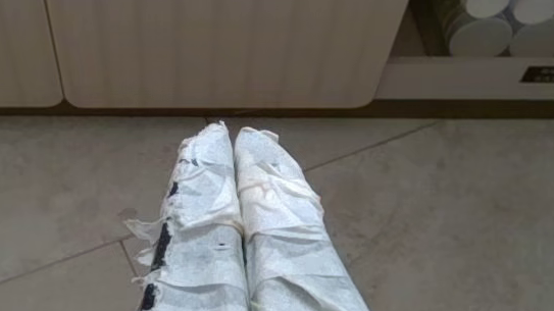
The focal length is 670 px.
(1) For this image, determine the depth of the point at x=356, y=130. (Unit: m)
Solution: Around 0.990 m.
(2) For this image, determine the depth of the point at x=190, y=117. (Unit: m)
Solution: Around 0.958 m.
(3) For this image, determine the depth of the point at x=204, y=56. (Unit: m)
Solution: Around 0.837 m.
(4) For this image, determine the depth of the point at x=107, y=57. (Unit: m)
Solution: Around 0.817 m.
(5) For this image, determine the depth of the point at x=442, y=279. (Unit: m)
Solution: Around 0.851 m.
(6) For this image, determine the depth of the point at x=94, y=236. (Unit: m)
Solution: Around 0.827 m.
